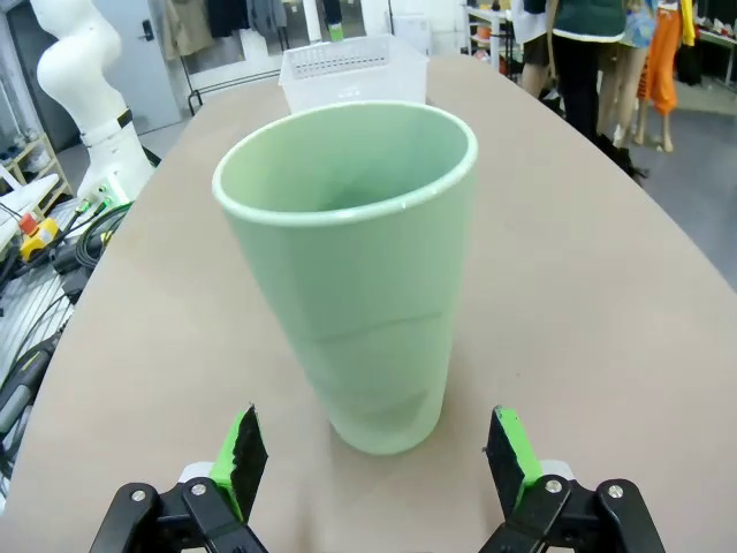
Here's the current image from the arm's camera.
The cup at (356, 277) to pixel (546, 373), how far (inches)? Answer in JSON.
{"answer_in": 7.0}
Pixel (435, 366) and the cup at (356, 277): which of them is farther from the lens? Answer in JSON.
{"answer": "pixel (435, 366)"}
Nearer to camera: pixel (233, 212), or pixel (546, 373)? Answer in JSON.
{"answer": "pixel (233, 212)"}
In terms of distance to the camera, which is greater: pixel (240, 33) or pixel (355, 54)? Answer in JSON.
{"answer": "pixel (240, 33)"}
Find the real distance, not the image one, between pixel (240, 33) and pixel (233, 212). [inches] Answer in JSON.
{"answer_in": 156.5}
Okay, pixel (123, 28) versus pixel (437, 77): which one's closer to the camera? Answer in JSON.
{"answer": "pixel (437, 77)"}
